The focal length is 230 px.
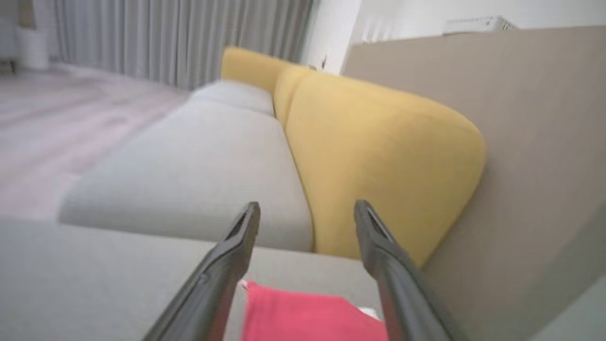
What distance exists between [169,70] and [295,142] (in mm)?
2958

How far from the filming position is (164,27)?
2.844 metres

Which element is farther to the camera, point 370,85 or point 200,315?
point 370,85

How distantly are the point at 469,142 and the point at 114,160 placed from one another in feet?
2.681

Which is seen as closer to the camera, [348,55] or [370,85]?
[370,85]

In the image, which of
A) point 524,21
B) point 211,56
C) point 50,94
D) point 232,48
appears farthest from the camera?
point 211,56

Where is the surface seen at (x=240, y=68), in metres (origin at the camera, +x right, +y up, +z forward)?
(-0.703, 1.351, 2.585)

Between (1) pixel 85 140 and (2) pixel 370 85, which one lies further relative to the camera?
(1) pixel 85 140

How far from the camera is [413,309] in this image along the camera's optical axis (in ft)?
0.200

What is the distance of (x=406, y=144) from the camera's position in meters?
0.455

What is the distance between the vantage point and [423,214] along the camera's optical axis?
527 mm

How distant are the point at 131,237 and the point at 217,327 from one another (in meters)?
0.395

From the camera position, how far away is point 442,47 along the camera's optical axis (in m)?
0.732

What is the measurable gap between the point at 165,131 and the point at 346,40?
4.534 ft

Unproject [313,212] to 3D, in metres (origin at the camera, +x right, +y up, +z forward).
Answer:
(0.029, -0.065, 0.667)

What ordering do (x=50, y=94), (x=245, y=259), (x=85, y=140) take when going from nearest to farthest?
(x=245, y=259) → (x=85, y=140) → (x=50, y=94)

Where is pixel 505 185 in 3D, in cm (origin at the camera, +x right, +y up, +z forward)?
(43.7, 0.9, 49.2)

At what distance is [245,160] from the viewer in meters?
0.726

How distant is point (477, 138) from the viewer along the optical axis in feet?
1.596

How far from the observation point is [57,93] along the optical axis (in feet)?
5.941

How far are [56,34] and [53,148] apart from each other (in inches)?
111.90

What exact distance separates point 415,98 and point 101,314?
633 millimetres

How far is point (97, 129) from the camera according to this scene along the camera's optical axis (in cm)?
145.4
